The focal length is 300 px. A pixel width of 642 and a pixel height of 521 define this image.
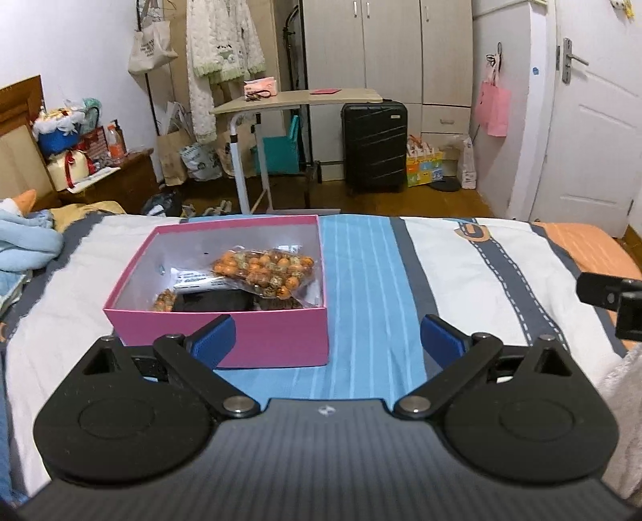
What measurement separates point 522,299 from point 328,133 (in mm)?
1565

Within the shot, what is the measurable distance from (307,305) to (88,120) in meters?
1.390

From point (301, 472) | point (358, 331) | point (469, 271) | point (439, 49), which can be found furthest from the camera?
point (439, 49)

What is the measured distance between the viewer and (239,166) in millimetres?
1061

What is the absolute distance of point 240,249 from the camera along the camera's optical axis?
500 millimetres

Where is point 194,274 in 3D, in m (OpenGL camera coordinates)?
(-0.179, -0.036, -0.382)

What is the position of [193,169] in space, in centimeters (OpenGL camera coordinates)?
(-77.5, 45.8, -159.9)

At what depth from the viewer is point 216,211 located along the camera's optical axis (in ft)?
5.098

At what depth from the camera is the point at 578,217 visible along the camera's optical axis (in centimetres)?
122.2

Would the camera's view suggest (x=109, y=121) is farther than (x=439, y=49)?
No

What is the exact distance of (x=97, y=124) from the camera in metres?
1.043

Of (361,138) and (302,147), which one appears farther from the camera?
(302,147)

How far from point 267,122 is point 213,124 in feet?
1.680

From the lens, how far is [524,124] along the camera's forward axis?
1071mm

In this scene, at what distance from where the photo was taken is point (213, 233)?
0.481m

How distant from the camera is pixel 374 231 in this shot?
0.620m

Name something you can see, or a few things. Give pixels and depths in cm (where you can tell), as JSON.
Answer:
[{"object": "pink box", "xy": [277, 337], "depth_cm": 33.4}, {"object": "black suitcase", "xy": [375, 146], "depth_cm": 158.0}, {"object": "blue blanket", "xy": [24, 241]}, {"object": "rolling table", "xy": [297, 100], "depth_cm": 89.6}, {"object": "white packet", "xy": [201, 281], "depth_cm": 37.7}, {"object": "dark packet", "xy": [213, 301], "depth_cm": 36.8}]

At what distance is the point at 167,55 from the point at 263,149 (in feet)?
2.849
